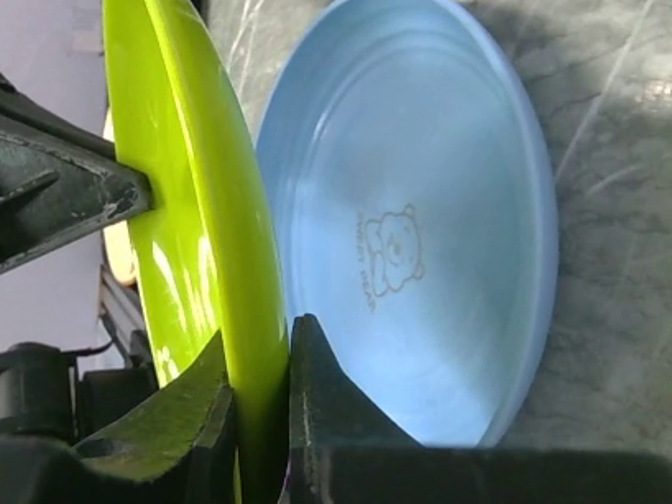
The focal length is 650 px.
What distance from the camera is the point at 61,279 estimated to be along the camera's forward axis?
0.773 metres

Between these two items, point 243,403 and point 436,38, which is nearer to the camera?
point 243,403

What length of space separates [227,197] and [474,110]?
5.80 inches

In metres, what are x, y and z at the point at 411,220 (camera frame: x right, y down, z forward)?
(0.029, -0.012, 0.256)

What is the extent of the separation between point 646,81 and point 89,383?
0.464 m

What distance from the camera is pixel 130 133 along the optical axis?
0.212 m

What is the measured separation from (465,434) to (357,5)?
16.7 cm

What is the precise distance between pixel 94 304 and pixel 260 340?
29.89 inches

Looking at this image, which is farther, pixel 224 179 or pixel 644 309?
pixel 644 309

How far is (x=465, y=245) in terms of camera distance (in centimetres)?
23.1

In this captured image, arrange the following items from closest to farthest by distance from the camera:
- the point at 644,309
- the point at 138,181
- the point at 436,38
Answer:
the point at 644,309 < the point at 138,181 < the point at 436,38

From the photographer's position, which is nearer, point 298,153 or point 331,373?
point 331,373

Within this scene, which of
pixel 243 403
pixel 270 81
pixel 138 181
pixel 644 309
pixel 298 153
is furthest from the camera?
pixel 270 81

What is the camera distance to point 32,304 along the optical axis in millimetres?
762

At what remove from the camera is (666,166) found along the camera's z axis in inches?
6.77

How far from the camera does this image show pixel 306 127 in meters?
0.316

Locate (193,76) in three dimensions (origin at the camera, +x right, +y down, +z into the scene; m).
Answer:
(-0.023, -0.028, 0.102)

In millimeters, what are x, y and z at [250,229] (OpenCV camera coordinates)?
(-14, -4, 101)

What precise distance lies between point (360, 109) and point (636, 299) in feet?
0.489

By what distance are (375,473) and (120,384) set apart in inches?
20.71

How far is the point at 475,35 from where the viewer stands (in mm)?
190

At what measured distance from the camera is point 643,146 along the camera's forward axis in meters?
0.178

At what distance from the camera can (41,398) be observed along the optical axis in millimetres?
469
